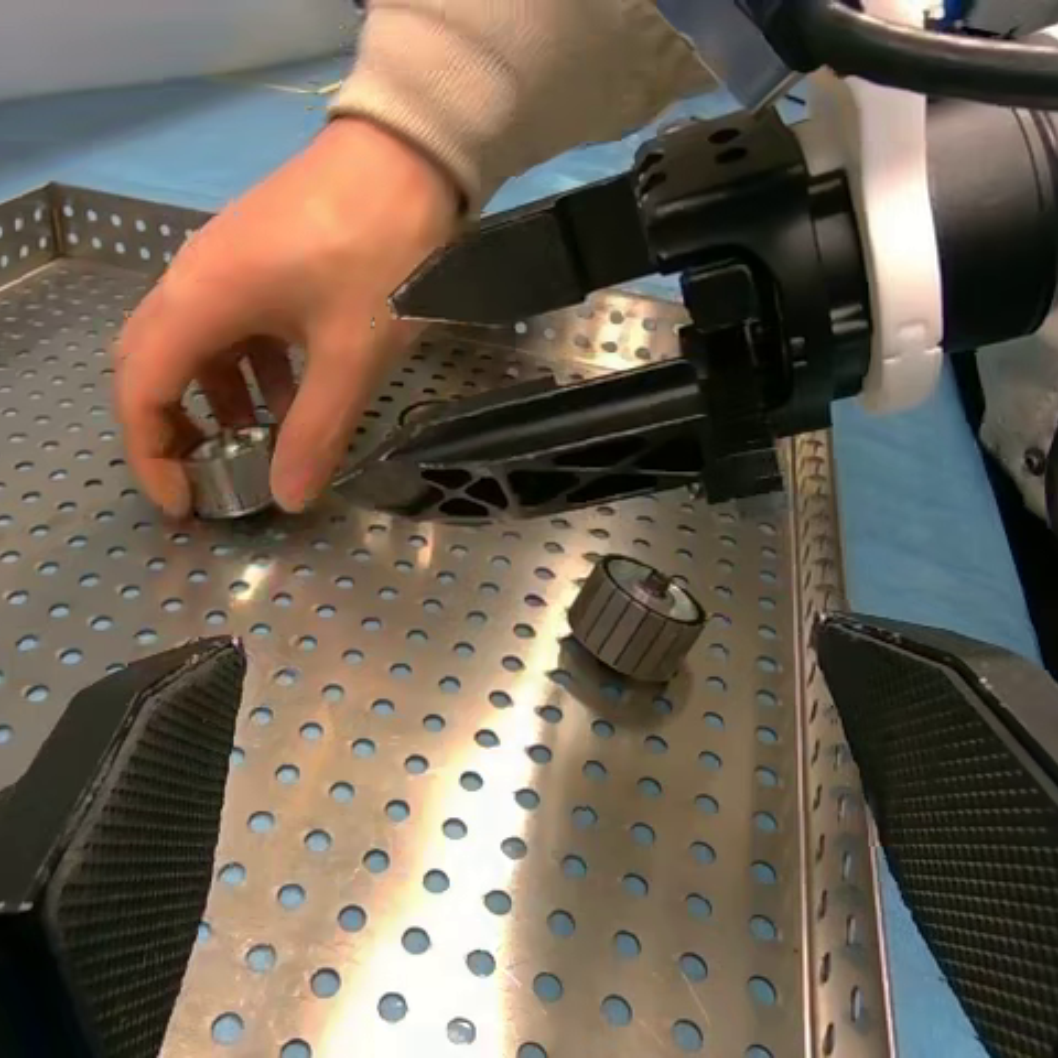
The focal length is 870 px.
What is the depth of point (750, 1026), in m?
0.18
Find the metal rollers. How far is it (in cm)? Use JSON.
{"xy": [232, 474], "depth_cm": 27.9}
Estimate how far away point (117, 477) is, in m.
0.30
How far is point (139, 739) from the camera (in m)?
0.07
